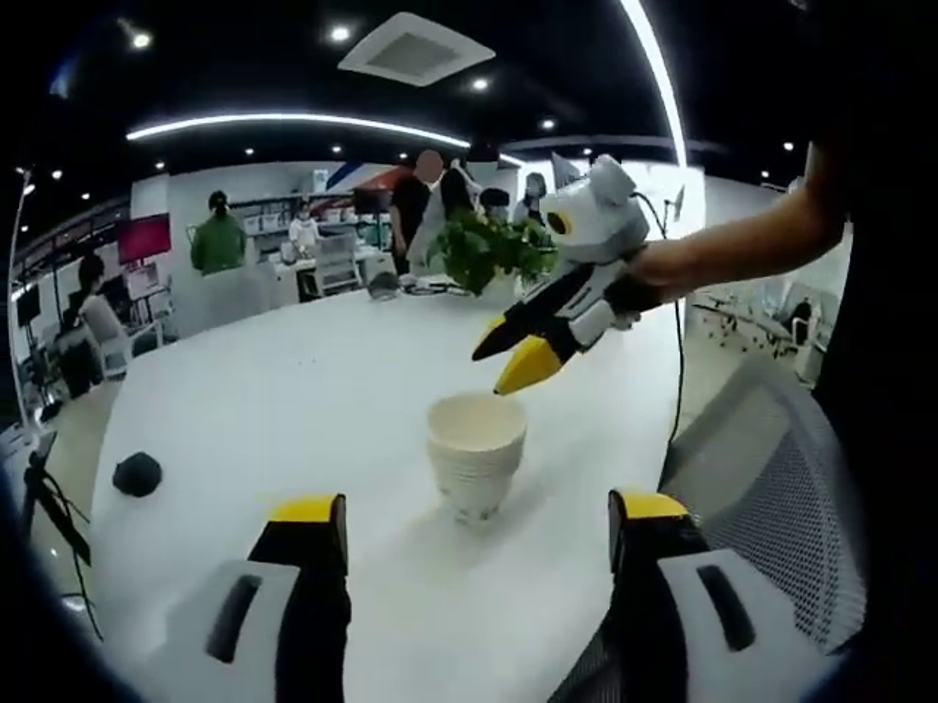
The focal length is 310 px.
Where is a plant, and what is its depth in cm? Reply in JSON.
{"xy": [479, 248], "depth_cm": 79.4}
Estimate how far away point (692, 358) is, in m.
2.564
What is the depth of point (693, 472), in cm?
27.6
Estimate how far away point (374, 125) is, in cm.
344.4
